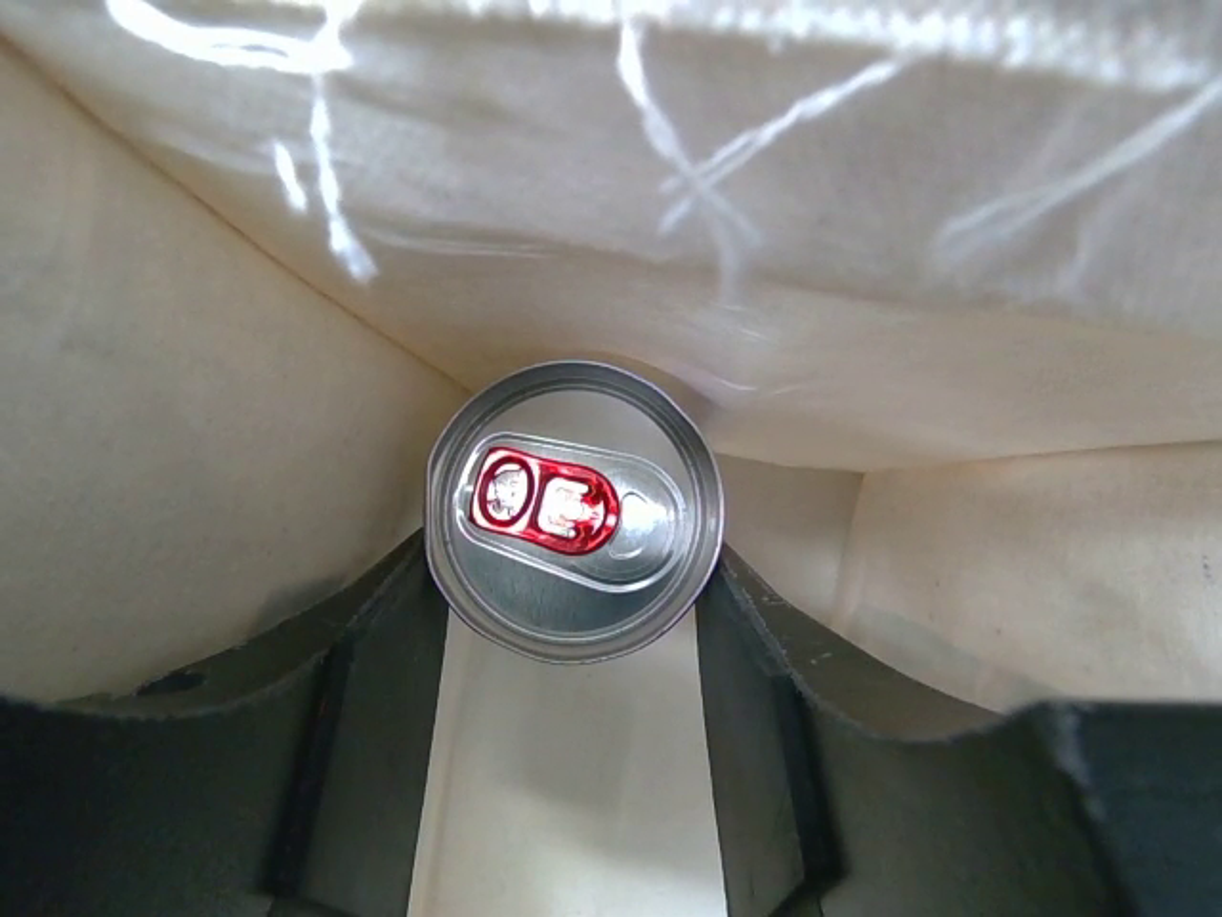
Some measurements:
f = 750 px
Input: Grasp planning: width of the silver beverage can?
Output: 5.0 cm
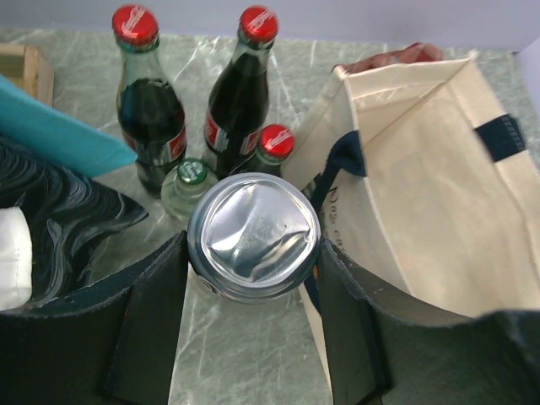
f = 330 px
Input: Grasp planning: width of the green cap?
Output: 2.6 cm
